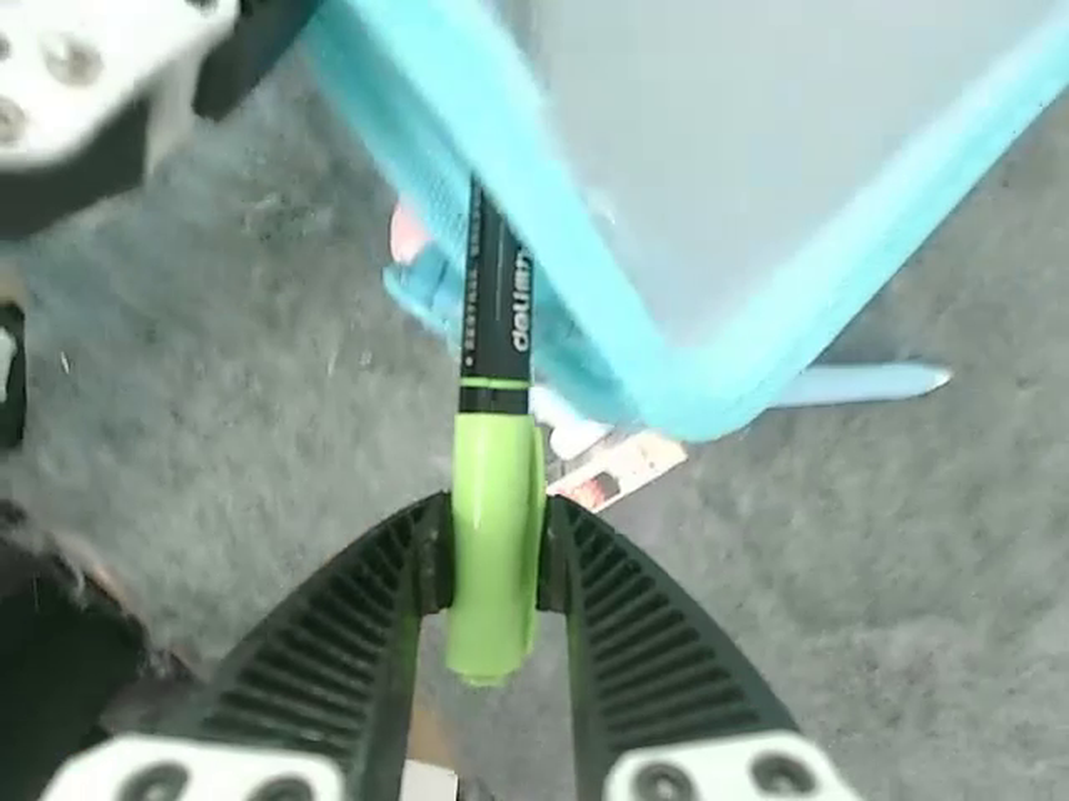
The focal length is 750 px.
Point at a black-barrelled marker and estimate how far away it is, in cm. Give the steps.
Pixel: (493, 426)
Opposite edges: (494, 685), (504, 221)
Apparent size = √((504 − 494)² + (685 − 221)²) = 464 px
True size ≈ 8.3 cm
Distance = focal length × true size ÷ apparent size = 750 × 8.3 ÷ 464 = 13.4 cm
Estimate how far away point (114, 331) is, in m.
0.231
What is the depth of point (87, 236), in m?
0.222
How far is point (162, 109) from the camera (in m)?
0.099
